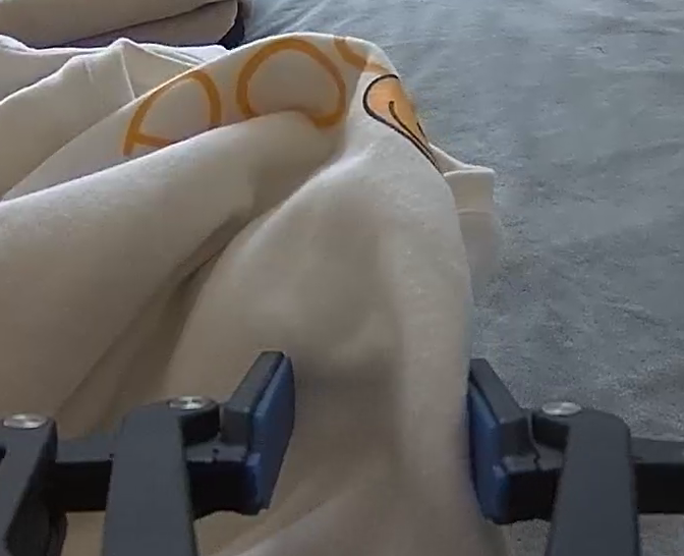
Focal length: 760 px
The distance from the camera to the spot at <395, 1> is 43.4 cm.
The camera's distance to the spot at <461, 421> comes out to 12.2 cm.
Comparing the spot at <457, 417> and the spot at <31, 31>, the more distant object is the spot at <31, 31>.
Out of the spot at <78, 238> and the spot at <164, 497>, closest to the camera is the spot at <164, 497>.
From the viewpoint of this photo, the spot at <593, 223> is 26.6 cm away.
